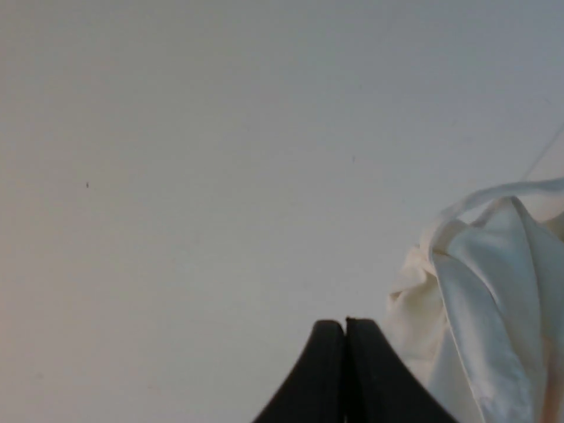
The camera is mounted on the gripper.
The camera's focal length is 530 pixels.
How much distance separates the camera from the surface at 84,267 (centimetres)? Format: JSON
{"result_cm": 55.8}
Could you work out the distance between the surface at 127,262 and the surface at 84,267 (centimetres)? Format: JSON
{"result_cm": 4.5}
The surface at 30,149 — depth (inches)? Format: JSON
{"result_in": 20.4}
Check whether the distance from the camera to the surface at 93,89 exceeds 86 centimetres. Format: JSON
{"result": false}
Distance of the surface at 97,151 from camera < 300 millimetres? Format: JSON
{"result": false}
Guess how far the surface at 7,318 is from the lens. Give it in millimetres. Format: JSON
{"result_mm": 588}
